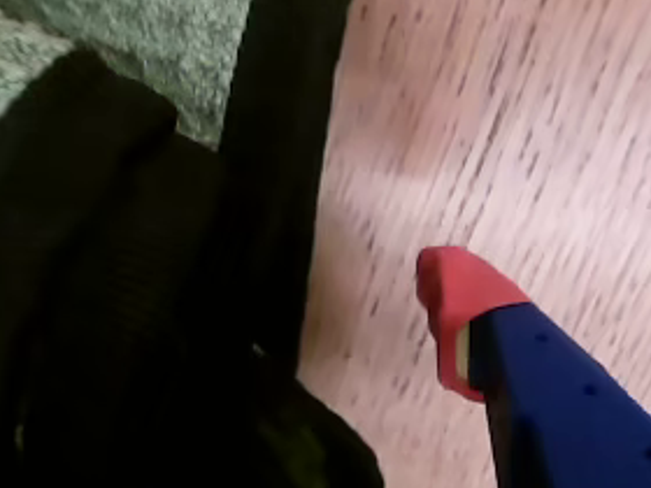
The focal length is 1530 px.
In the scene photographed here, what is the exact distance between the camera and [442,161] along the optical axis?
0.218 metres

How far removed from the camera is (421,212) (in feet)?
0.731

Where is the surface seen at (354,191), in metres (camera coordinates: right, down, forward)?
(0.004, -0.008, 0.222)

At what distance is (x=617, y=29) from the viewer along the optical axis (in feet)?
0.670

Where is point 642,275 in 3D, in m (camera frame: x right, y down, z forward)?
(0.048, 0.005, 0.227)

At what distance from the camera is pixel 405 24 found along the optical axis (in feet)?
0.676

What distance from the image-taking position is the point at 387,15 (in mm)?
206

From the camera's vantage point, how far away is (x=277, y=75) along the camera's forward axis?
0.157 metres

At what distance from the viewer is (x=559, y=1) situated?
20.2 centimetres

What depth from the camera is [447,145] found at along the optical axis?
8.52 inches

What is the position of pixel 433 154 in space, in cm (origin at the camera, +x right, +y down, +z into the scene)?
(1.5, -1.3, 21.7)

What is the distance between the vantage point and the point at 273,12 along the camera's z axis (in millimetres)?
156
